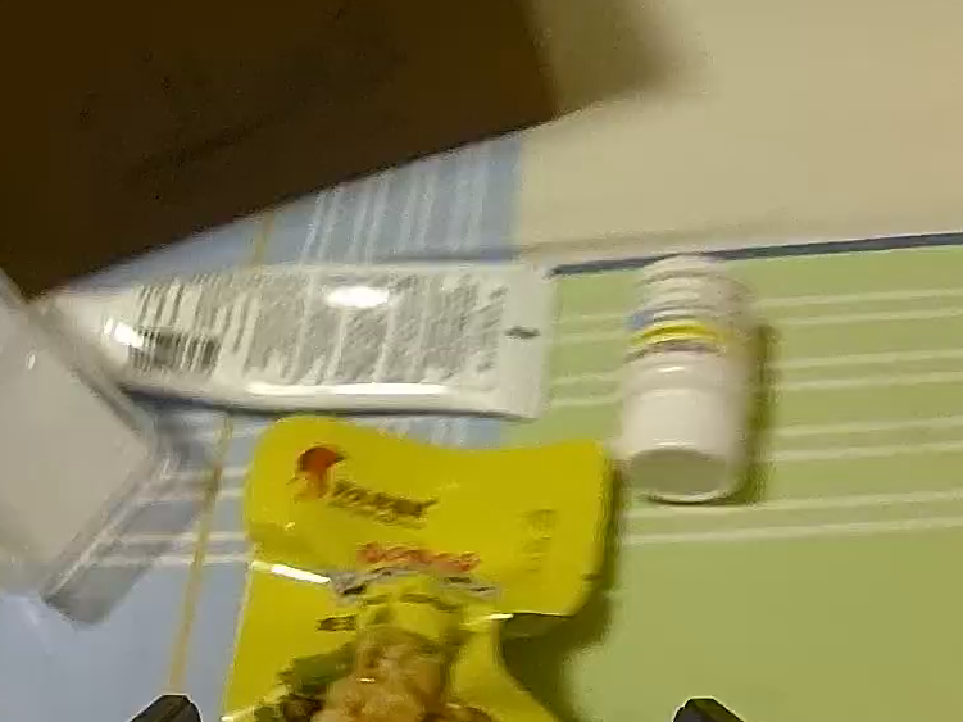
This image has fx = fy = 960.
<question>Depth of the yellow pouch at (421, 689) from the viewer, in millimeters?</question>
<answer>Seen from the camera, the yellow pouch at (421, 689) lies at a depth of 178 millimeters.</answer>
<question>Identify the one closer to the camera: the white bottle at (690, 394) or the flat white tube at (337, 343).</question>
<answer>When the white bottle at (690, 394) and the flat white tube at (337, 343) are compared by distance to the camera, the closer is the white bottle.</answer>
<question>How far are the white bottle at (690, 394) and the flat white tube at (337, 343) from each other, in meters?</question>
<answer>The straight-line distance between the white bottle at (690, 394) and the flat white tube at (337, 343) is 0.095 meters.</answer>
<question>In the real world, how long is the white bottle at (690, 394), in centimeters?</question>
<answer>From one end to the other, the white bottle at (690, 394) is roughly 5.2 centimeters.</answer>
